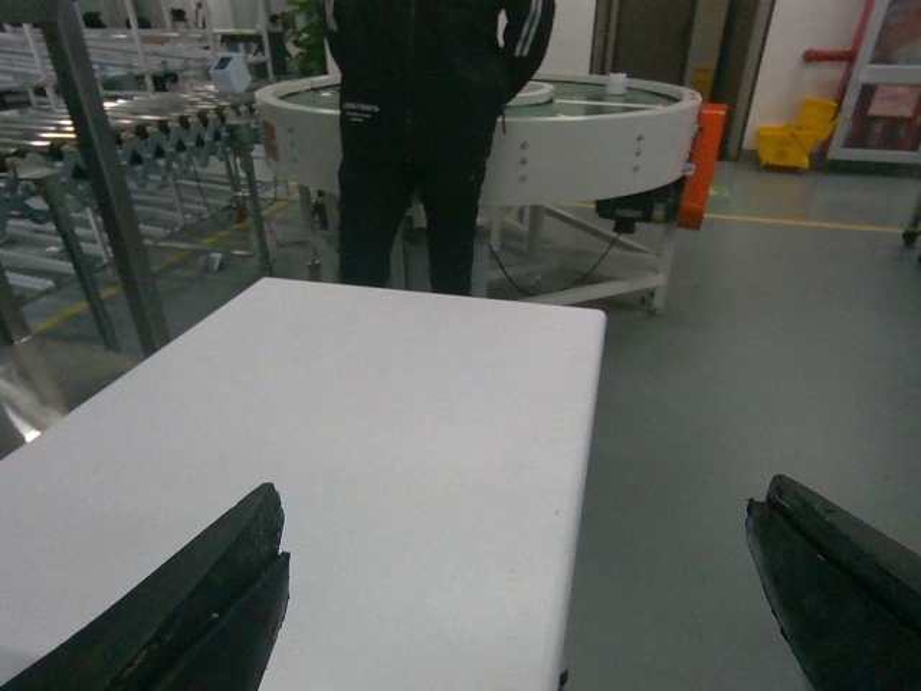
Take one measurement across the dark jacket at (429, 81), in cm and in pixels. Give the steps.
Actual size: about 46.8 cm
Opposite edges: (343, 81), (527, 81)
Size in pixels = 527 - 343 = 184 px
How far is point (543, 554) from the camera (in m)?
0.415
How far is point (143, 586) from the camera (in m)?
0.075
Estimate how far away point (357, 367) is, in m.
0.645
